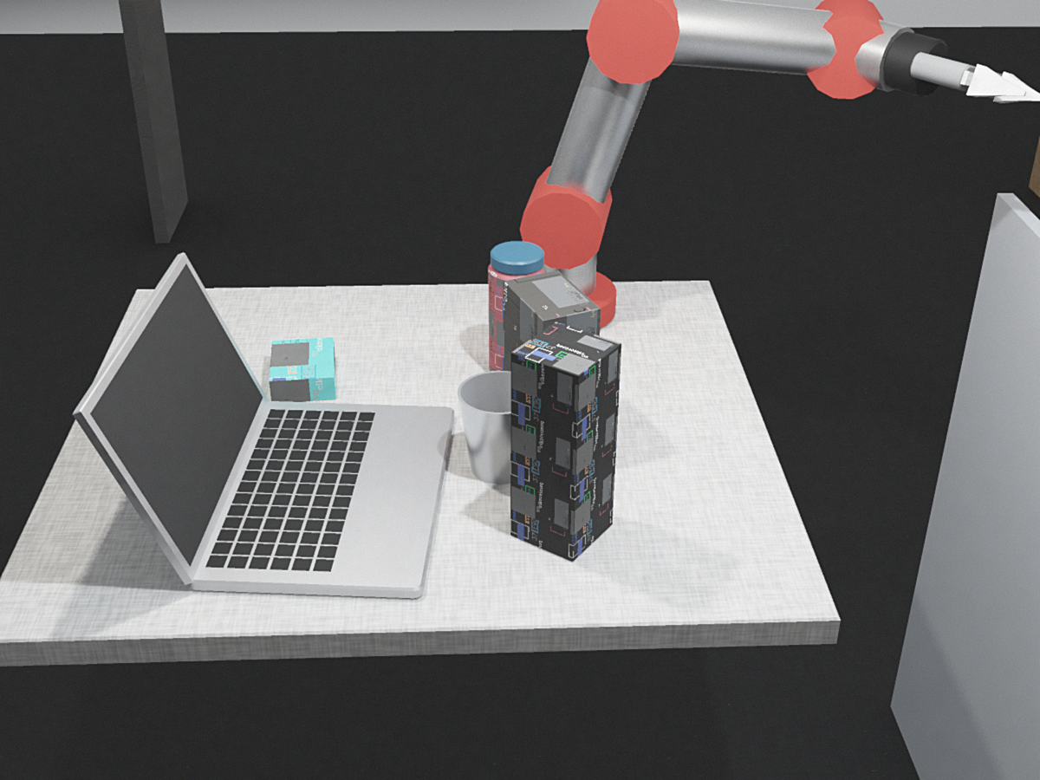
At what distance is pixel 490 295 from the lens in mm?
1385

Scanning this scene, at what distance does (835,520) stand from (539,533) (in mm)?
1471

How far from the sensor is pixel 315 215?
377.6 centimetres

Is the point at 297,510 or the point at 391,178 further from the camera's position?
the point at 391,178

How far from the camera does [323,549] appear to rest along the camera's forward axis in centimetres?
115.1

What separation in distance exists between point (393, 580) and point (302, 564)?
8.4 centimetres

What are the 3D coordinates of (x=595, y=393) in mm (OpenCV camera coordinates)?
(64, 3, 1093)

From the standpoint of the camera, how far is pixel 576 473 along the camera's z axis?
3.638 feet

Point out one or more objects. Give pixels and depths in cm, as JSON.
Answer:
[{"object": "box", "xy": [563, 438], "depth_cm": 109.8}, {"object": "laptop", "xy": [261, 463], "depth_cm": 126.8}]

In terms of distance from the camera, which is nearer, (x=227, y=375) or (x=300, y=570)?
(x=300, y=570)

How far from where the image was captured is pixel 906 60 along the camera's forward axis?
4.642 ft

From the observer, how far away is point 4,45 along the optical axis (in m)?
5.262

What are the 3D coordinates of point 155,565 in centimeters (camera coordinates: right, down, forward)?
(-32.6, 15.7, 115.1)

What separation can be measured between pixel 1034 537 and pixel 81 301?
2506mm

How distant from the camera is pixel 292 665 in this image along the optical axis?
7.056 ft

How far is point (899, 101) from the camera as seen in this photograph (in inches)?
184.94

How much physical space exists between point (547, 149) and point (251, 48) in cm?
164.6

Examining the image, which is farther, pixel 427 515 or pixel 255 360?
pixel 255 360
